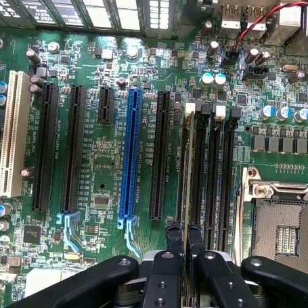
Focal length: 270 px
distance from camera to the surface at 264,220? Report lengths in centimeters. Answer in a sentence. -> The distance between the lens and the surface at 264,220 is 18.6 centimeters.
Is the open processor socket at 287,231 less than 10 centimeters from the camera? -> no
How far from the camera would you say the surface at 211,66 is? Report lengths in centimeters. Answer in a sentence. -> From the viewpoint of this photo, the surface at 211,66 is 19.8 centimeters away.
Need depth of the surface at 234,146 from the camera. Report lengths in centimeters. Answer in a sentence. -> The surface at 234,146 has a depth from the camera of 19.3 centimeters.
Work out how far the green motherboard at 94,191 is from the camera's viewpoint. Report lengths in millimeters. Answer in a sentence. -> The green motherboard at 94,191 has a depth from the camera of 192 millimeters.
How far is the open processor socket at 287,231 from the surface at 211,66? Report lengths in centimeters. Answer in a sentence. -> Going straight from the open processor socket at 287,231 to the surface at 211,66 covers 13.3 centimeters.
